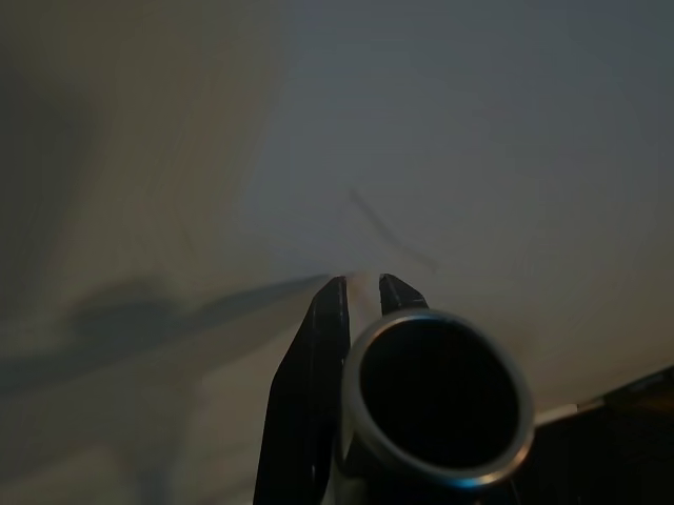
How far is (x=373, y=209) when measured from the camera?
0.109 meters

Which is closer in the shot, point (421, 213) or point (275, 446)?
point (275, 446)

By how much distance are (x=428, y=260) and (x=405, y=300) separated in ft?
0.171

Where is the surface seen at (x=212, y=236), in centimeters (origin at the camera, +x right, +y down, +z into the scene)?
(-2.8, -0.4, 9.5)

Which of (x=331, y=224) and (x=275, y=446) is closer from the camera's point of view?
(x=275, y=446)

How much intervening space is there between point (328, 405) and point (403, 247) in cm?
6.6

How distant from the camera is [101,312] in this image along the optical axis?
101 millimetres

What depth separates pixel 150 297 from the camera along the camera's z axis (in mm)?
103

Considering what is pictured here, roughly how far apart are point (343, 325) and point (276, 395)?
21 millimetres

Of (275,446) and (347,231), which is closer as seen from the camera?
(275,446)

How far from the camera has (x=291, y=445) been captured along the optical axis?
0.063 metres

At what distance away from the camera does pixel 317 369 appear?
0.074m

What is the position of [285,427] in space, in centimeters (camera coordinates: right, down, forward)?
(-0.8, 2.7, 6.5)

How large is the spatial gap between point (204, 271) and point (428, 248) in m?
0.066

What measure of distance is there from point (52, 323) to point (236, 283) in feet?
0.143

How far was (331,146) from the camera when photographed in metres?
0.089

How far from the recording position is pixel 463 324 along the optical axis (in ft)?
0.220

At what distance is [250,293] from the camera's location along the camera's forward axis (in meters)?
0.115

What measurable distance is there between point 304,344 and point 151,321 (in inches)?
2.09

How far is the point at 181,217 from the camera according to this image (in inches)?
3.48

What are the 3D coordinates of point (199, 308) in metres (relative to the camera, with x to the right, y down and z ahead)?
(-0.037, 0.015, 0.113)
